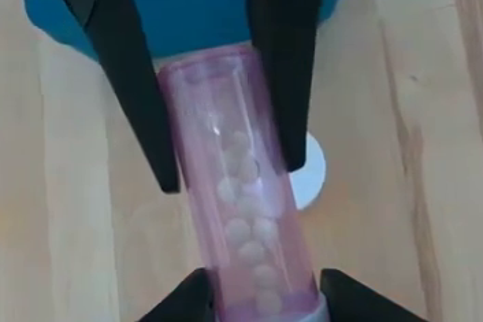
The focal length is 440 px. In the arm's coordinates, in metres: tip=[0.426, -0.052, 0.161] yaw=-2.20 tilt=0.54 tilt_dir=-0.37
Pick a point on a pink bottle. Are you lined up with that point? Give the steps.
Pink bottle: at (271, 306)
Going straight down, the gripper lands at: (271, 290)
Offset right in the picture ≈ 0.001 m
Offset up in the picture ≈ -0.003 m
Picture right, in the arm's axes = (cos(yaw), sin(yaw)) = (cos(-2.20), sin(-2.20)) = (-0.589, -0.808)
Picture up, in the arm's axes = (-sin(yaw), cos(yaw)) = (0.808, -0.589)
Move = offset right × picture right + offset up × picture up = 0.001 × (-0.589, -0.808) + (-0.003) × (0.808, -0.589) = (-0.003, 0.001) m
Goal = tip + move = (0.426, -0.052) + (-0.003, 0.001) = (0.423, -0.051) m
Length of the move = √((-0.003)² + 0.001²) = 0.003 m
Lined up (within 0.02 m)? 0.003 < 0.02, so yes
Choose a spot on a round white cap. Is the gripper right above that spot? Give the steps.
Round white cap: at (311, 181)
Going straight down, the gripper lands at: (271, 290)
Offset right in the picture ≈ 0.012 m
Offset up in the picture ≈ 0.051 m
Picture right, in the arm's axes = (cos(yaw), sin(yaw)) = (cos(-2.20), sin(-2.20)) = (-0.589, -0.808)
Picture up, in the arm's axes = (-sin(yaw), cos(yaw)) = (0.808, -0.589)
Move = offset right × picture right + offset up × picture up = 0.012 × (-0.589, -0.808) + 0.051 × (0.808, -0.589) = (0.034, -0.040) m
Goal = tip + move = (0.426, -0.052) + (0.034, -0.040) = (0.460, -0.092) m
Length of the move = √(0.034² + (-0.040)²) = 0.052 m
Lined up (within 0.02 m)? 0.052 ≥ 0.02, so no
